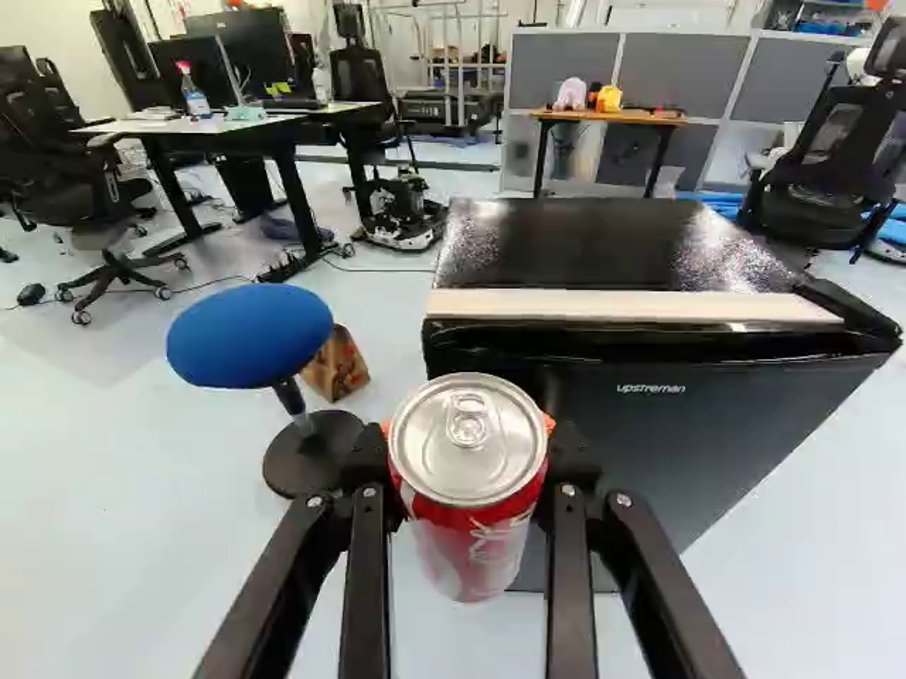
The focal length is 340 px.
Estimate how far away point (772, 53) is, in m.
2.210
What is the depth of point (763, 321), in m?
0.340
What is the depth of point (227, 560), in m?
0.879
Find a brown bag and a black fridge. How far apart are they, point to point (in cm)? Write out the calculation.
Brown bag: pixel (334, 374), depth ~ 123.3 cm
Black fridge: pixel (694, 381), depth ~ 34.4 cm
Gap in the image plane ~ 71.5 cm
Depth gap = 123.3 - 34.4 = 88.9 cm
Distance = sqrt(gap in the image plane**2 + depth gap**2) = sqrt(71.5**2 + 88.9**2) = 114.1 cm
